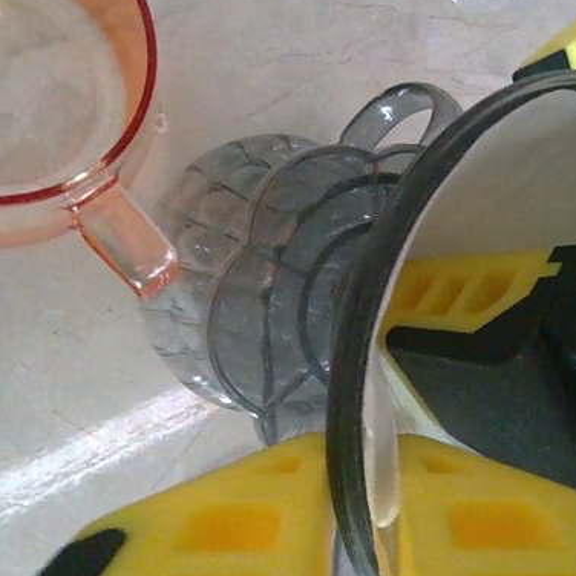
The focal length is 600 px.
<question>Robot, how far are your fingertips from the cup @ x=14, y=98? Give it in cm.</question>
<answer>Roughly 18.5 centimetres</answer>
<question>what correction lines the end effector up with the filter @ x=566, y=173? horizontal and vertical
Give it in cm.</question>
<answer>Right by 4.1 centimetres / up by 3.1 centimetres</answer>
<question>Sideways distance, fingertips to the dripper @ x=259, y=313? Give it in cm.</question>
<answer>Left by 2.6 centimetres</answer>
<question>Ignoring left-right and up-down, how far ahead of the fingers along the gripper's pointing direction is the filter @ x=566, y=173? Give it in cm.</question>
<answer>Roughly 4.6 centimetres</answer>
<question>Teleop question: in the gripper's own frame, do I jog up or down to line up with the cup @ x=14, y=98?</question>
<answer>Up</answer>
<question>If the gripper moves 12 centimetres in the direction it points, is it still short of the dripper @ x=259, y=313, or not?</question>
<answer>No</answer>
